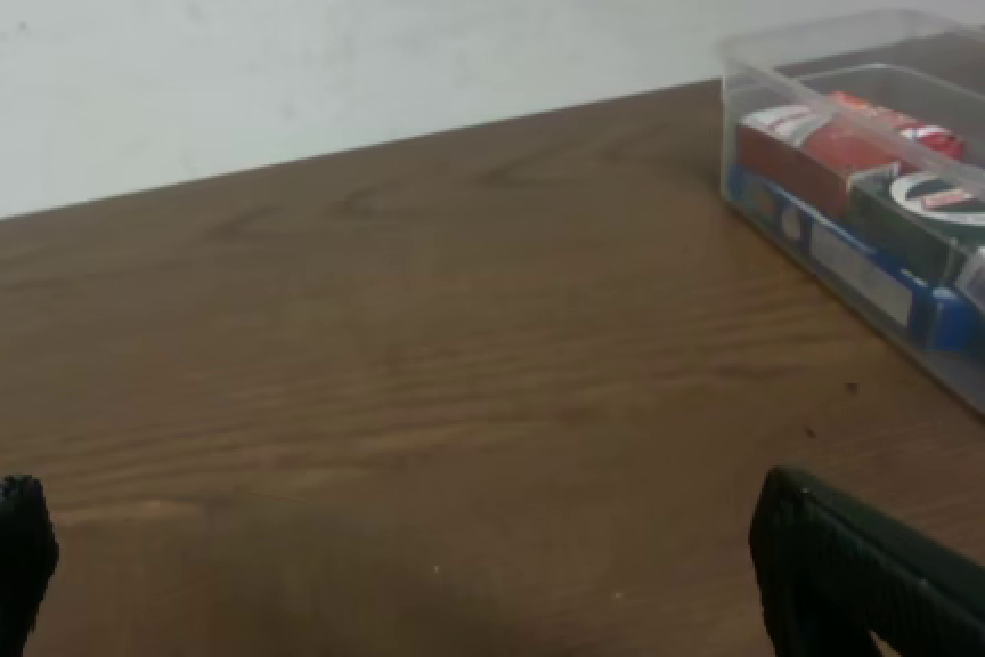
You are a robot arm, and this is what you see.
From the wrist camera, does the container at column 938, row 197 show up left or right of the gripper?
Right for the container.
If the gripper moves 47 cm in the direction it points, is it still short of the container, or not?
nope
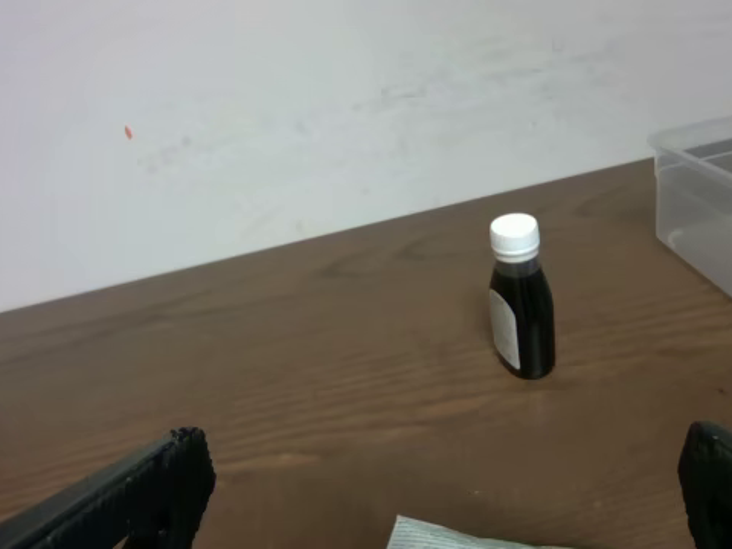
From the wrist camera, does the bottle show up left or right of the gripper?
Right for the bottle.
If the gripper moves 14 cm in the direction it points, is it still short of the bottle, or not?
yep
